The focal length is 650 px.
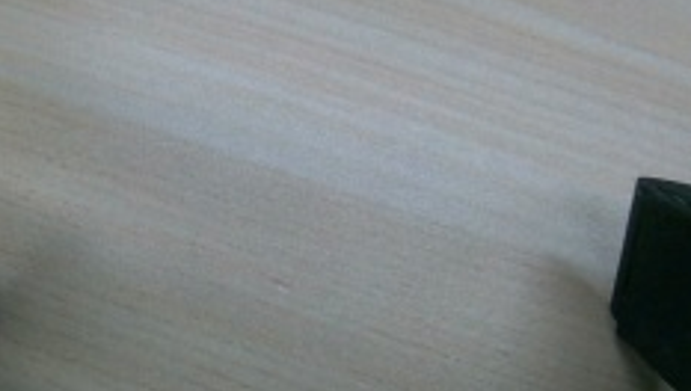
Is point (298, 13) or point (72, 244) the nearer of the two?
point (72, 244)

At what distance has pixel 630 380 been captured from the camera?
10.4 centimetres

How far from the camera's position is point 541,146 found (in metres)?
0.118

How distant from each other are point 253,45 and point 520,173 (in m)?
0.052

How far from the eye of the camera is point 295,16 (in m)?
0.122

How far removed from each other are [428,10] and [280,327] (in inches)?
2.67

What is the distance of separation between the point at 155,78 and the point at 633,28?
91mm

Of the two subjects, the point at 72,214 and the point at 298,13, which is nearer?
the point at 72,214

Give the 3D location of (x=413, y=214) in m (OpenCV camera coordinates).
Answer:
(0.011, 0.003, 0.110)

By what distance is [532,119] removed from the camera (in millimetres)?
120

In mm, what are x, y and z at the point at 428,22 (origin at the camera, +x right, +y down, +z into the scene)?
(16, -33, 126)

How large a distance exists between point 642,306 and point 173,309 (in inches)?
2.51

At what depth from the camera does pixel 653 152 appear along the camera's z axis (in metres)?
0.121

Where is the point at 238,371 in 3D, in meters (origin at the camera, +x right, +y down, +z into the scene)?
(-0.016, 0.026, 0.095)

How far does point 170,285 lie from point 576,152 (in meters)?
0.073

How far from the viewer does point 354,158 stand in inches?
4.41

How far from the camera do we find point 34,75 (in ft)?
0.360

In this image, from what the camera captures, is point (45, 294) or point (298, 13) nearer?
point (45, 294)

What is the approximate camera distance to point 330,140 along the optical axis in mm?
113

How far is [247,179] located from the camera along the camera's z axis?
108mm
